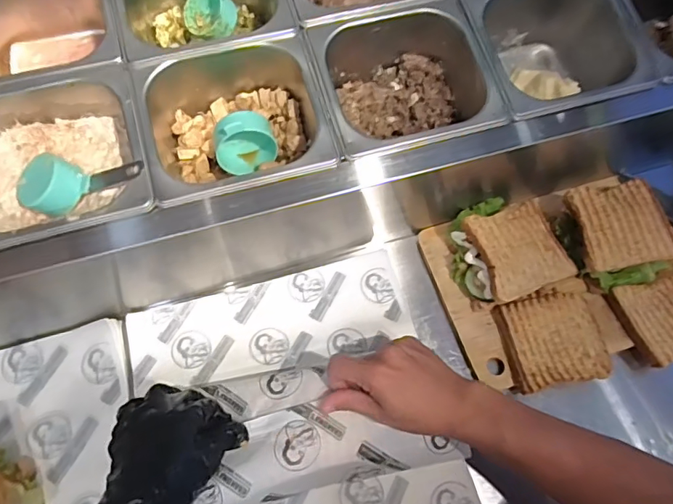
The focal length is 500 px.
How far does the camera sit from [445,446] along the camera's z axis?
0.478 m

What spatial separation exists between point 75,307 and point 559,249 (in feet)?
1.767

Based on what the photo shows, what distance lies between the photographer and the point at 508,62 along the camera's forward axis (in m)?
0.638

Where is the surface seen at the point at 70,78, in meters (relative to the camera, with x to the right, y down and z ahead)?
(-0.260, -0.170, 0.488)

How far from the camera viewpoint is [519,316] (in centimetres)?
54.0

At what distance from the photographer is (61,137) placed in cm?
51.3

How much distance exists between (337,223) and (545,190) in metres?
0.274

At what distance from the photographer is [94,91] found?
503 millimetres

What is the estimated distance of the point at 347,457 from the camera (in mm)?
456

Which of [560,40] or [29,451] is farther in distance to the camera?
[560,40]

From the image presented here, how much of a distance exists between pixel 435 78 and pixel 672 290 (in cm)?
35.8

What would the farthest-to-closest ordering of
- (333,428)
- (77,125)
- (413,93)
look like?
1. (413,93)
2. (77,125)
3. (333,428)

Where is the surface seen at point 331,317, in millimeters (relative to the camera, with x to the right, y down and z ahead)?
(-5, 73, 559)

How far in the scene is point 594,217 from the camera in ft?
1.788

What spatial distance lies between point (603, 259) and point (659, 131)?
0.293 meters

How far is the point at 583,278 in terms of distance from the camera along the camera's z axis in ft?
1.845

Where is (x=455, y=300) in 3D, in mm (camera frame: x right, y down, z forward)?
(135, 55, 564)

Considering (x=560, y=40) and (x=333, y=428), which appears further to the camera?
(x=560, y=40)

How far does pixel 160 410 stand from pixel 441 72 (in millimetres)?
463

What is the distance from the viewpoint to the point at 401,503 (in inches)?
19.18

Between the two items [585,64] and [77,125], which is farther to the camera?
[585,64]

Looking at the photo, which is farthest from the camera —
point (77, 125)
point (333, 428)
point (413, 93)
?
point (413, 93)

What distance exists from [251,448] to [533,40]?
0.579m
